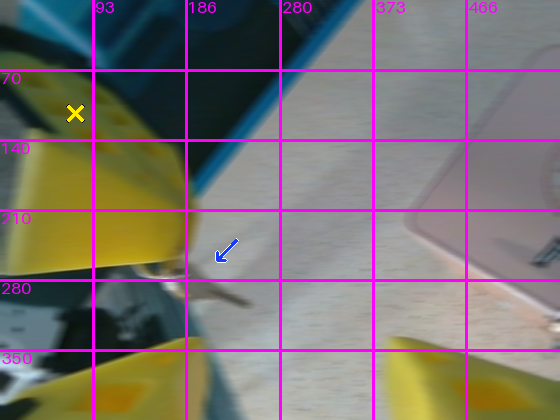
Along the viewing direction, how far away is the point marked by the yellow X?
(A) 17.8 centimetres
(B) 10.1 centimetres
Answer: (B)
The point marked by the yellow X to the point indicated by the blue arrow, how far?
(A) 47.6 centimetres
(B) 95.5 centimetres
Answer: (A)
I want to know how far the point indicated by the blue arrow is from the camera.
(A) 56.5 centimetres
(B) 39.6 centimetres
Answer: (A)
